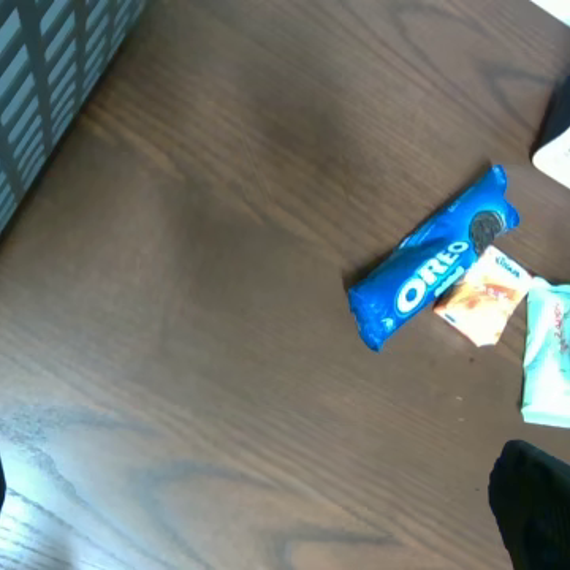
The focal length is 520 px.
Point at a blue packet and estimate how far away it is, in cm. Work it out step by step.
Position in the image: (436, 254)
Opposite edges: (414, 233), (457, 281)
Apparent size = √((457 − 414)² + (281 − 233)²) = 64 px
Physical size ≈ 5.4 cm
Distance = focal length × physical size / apparent size = 520 × 5.4 / 64 = 43.9 cm
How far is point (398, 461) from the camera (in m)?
0.421
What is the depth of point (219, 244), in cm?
40.8
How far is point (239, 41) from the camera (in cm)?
43.4
